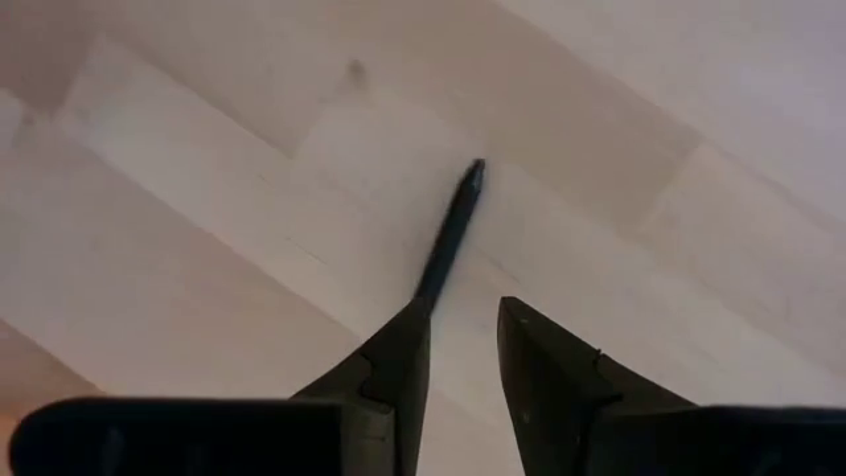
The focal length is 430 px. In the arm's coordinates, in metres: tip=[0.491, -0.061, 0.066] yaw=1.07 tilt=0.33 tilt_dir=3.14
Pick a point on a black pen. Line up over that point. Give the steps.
Black pen: at (450, 236)
Where the gripper would land: (479, 277)
Gap right in the picture: about -0.012 m
Gap up in the picture: about 0.017 m
Picture right, in the arm's axes = (cos(yaw), sin(yaw)) = (cos(1.07), sin(1.07)) = (0.480, 0.877)
Picture up, in the arm's axes = (-sin(yaw), cos(yaw)) = (-0.877, 0.480)
Move = gap right * picture right + gap up * picture up = -0.012 * (0.480, 0.877) + 0.017 * (-0.877, 0.480) = (-0.021, -0.002) m
Target = tip + move = (0.491, -0.061) + (-0.021, -0.002) = (0.470, -0.063) m
Length of the move = sqrt((-0.021)^2 + (-0.002)^2) = 0.021 m
Lined up before the move (within 0.02 m)? 0.021 >= 0.02, so no
